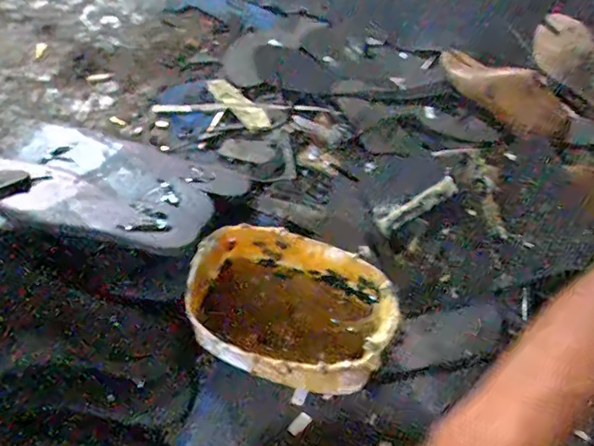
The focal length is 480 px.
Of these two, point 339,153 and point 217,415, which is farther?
point 339,153

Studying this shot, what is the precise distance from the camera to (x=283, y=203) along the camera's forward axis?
0.64m

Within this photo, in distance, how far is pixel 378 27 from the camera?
0.78m

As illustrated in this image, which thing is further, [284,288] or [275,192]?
[275,192]

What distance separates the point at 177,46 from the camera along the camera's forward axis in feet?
2.56

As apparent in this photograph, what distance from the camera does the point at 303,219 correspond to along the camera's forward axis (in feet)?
2.07

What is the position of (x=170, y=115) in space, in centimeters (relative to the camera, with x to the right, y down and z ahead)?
(-18.8, -15.9, 71.5)

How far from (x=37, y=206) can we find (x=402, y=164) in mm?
446

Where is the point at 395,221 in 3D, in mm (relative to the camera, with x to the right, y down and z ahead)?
(120, -2, 586)

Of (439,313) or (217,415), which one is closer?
(217,415)

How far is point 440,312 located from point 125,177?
40.6 cm

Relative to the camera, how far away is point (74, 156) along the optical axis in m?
0.58

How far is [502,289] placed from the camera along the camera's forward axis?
575 mm

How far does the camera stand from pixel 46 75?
739mm

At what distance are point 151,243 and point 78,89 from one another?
0.37m

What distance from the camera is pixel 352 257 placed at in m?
0.48

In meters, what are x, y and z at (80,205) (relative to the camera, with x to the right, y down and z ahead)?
(-0.229, -0.018, 0.507)

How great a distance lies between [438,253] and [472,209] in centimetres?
7.1

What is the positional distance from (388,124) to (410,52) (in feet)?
0.64

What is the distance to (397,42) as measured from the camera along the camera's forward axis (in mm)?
811

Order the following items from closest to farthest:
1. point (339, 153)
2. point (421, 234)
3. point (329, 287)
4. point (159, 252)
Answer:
point (159, 252)
point (329, 287)
point (421, 234)
point (339, 153)

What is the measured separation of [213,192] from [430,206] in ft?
0.88

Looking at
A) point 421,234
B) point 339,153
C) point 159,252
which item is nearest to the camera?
point 159,252
